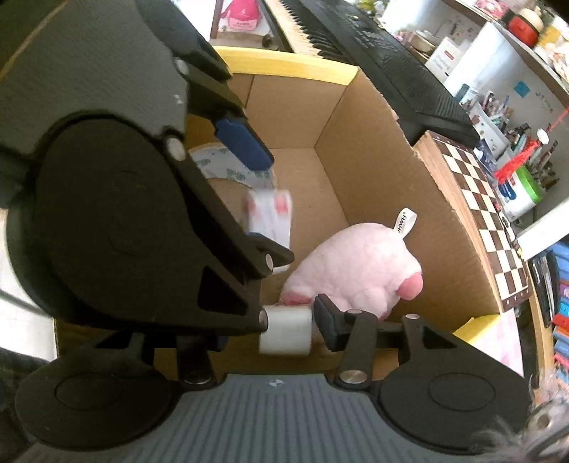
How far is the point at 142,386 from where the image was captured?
49 millimetres

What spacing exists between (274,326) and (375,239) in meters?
0.091

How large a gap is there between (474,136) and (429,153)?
6.85 inches

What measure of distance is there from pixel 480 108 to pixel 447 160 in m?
0.343

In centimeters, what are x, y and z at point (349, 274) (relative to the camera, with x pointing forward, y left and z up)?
(16.2, -4.8, -2.4)

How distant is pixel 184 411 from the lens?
1.75 inches

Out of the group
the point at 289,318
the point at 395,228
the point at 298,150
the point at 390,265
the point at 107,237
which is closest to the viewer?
the point at 107,237

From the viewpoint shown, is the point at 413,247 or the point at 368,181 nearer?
the point at 413,247

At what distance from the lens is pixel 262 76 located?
190 mm

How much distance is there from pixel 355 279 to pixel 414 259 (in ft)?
0.145

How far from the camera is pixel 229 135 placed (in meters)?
0.134

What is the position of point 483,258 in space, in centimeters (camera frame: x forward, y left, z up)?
(25.2, -25.9, -2.6)

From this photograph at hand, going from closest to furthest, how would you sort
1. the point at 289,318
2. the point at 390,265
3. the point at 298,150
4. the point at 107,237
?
the point at 107,237 < the point at 289,318 < the point at 390,265 < the point at 298,150

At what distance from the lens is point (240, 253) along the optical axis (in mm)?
83

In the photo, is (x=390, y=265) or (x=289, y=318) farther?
(x=390, y=265)

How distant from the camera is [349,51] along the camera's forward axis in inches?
17.58

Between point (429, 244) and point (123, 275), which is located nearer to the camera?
point (123, 275)

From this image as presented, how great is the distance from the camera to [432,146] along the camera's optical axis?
32.9 centimetres

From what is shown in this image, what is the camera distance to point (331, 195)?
27.0 centimetres

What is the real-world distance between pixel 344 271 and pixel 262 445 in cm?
13.6

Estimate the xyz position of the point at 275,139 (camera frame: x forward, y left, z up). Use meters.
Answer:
(0.268, -0.002, 0.103)

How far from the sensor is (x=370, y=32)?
20.57 inches
